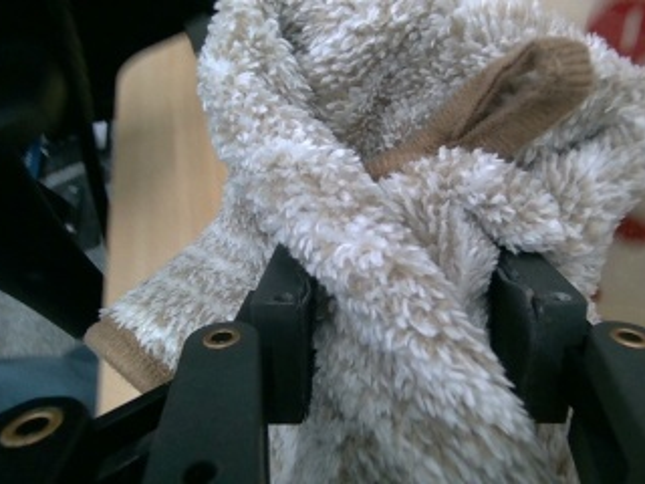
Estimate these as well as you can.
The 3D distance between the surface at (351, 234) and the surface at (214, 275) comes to 5 cm.
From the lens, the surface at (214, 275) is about 11 cm away.
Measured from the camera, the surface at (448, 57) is 9 cm away.
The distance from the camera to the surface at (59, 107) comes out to 25 cm.
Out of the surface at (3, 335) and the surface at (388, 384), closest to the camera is the surface at (388, 384).
